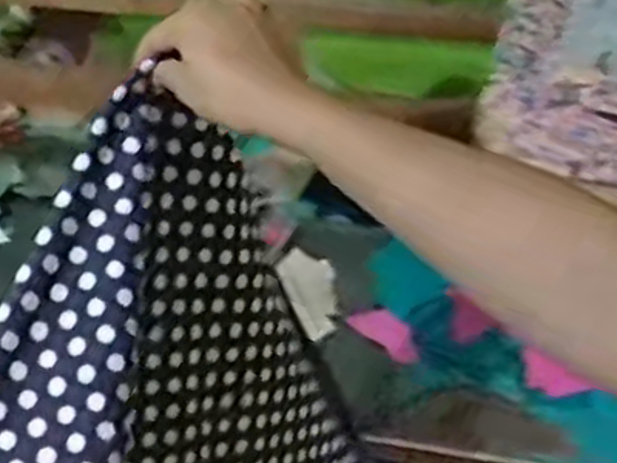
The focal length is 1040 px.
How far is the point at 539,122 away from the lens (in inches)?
29.97

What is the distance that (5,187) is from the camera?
3.784 feet

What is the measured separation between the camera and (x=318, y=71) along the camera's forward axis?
1.214 metres

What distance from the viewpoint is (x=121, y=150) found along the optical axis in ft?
2.021

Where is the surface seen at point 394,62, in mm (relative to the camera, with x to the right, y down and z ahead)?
(96, -190, 1169)

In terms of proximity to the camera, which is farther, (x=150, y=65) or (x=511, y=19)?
(x=511, y=19)

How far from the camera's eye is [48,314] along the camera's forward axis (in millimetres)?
583

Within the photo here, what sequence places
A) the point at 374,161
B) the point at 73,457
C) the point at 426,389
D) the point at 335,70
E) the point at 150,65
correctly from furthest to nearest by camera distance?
1. the point at 335,70
2. the point at 426,389
3. the point at 150,65
4. the point at 73,457
5. the point at 374,161

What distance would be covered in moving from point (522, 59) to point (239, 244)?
27.8cm

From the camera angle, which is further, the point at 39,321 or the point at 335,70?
the point at 335,70

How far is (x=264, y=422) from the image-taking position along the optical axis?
0.749 metres

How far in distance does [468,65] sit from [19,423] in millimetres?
726

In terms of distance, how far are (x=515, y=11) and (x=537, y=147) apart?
182mm

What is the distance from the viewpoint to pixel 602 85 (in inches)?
29.53

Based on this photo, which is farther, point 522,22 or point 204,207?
point 522,22

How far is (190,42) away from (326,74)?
2.125 ft

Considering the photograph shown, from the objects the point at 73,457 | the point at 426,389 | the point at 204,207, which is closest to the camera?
the point at 73,457

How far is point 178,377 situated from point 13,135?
0.628 m

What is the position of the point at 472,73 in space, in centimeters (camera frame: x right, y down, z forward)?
(18.2, -17.5, 115.1)

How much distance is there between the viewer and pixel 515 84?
79.5 centimetres

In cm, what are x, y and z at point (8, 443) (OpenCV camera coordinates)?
(-16.0, 11.3, 55.6)

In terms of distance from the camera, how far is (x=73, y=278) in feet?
1.950

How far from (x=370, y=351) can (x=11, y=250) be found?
40.3 cm
